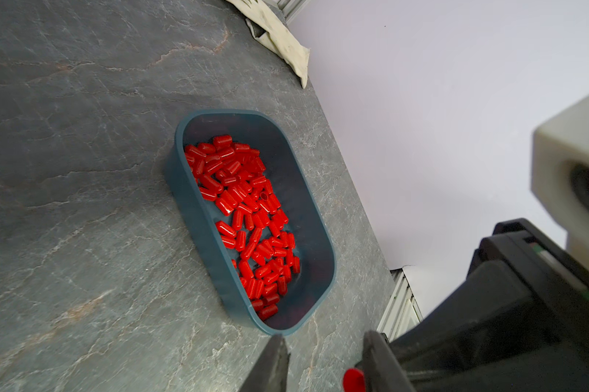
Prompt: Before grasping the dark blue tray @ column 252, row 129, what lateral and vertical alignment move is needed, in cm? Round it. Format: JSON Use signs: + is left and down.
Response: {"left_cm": 9, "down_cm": -2}

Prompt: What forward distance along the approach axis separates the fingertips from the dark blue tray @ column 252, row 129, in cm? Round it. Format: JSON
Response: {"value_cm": 29}

